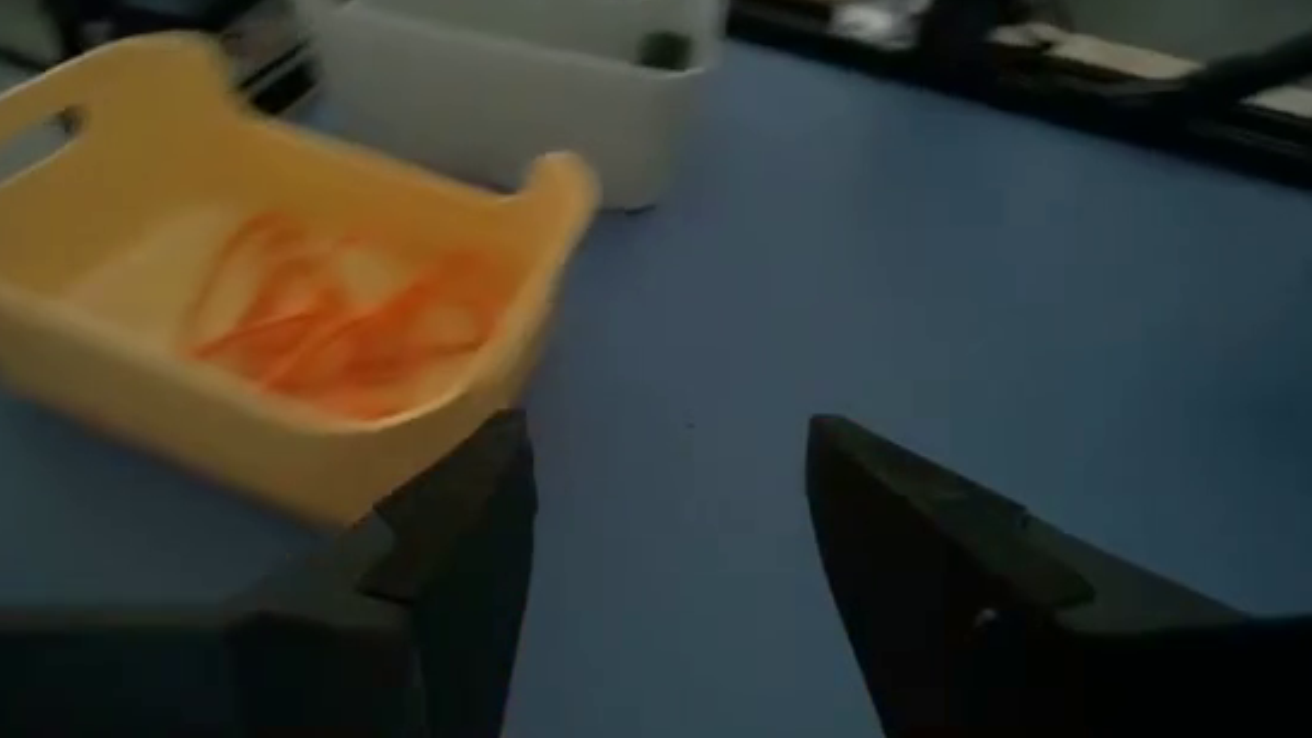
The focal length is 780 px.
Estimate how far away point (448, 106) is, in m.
0.368
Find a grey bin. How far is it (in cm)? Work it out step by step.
Position in the image: (493, 63)
Edges: (298, 13), (695, 95)
Apparent size = √((695 − 298)² + (95 − 13)²) = 405 px
Real size ≈ 18.5 cm
Distance = focal length × real size / apparent size = 780 × 18.5 / 405 = 35.6 cm
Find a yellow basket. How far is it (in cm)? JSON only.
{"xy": [51, 260], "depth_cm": 29.5}
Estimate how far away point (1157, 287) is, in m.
0.411
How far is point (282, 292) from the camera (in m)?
0.317
